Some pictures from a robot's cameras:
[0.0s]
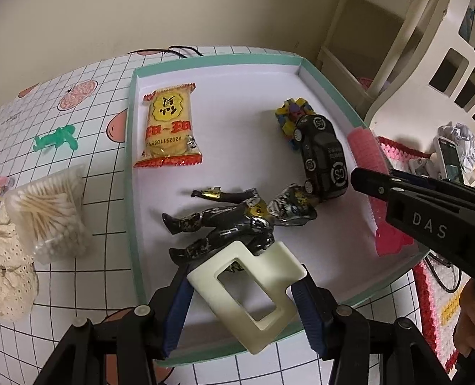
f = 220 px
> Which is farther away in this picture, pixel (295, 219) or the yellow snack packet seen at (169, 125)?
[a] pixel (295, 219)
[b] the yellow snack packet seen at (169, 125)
b
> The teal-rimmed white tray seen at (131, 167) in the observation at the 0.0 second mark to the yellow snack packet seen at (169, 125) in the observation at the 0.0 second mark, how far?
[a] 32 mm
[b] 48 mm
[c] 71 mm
b
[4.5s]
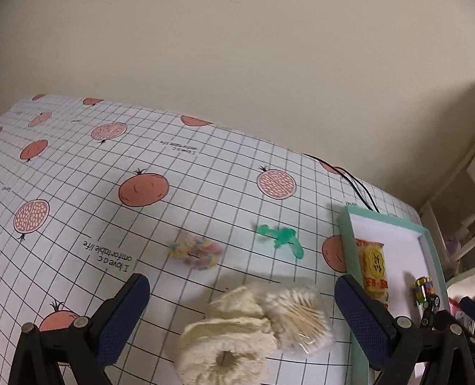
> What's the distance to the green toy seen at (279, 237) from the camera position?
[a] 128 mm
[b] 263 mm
b
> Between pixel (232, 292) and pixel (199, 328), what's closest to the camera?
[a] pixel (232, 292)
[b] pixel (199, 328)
b
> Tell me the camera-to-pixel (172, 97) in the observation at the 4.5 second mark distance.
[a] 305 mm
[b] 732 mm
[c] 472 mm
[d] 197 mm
c
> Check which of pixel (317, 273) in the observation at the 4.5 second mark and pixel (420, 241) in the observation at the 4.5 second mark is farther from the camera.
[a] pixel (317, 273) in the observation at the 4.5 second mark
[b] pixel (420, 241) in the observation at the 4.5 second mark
b
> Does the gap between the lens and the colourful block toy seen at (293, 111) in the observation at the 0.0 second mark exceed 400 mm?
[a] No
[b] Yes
a
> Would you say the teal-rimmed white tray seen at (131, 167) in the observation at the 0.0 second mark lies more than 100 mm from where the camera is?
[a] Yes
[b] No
a
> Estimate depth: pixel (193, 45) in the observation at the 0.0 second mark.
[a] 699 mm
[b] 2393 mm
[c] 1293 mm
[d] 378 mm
d
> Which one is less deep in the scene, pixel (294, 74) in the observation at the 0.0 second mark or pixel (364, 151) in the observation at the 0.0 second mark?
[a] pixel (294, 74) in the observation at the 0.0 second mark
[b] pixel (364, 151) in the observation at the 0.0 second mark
b
